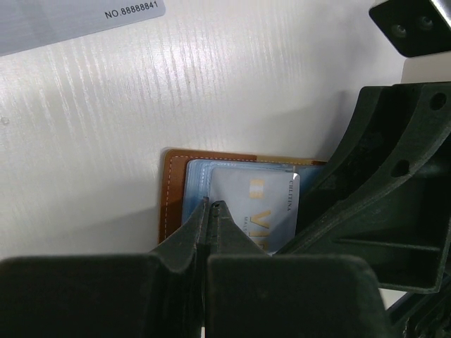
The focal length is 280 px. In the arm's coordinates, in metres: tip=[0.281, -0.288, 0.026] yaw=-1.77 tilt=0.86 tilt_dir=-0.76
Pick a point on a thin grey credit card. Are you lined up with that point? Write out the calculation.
Thin grey credit card: pixel (32, 24)
Where the gripper would land, going straight down: (204, 201)
Error right in the image ≈ -0.074 m
Error up in the image ≈ 0.083 m
Image right, in the arm's axes = (cos(yaw), sin(yaw)) = (cos(-1.77), sin(-1.77)) = (-0.198, -0.980)
Image up, in the arm's axes = (-sin(yaw), cos(yaw)) = (0.980, -0.198)
Move = error right × image right + error up × image up = -0.074 × (-0.198, -0.980) + 0.083 × (0.980, -0.198) = (0.096, 0.056) m
Goal = tip + move = (0.281, -0.288) + (0.096, 0.056) = (0.377, -0.232) m
Distance to move = √(0.096² + 0.056²) = 0.111 m
Lined up (within 0.02 m)? 0.111 ≥ 0.02, so no
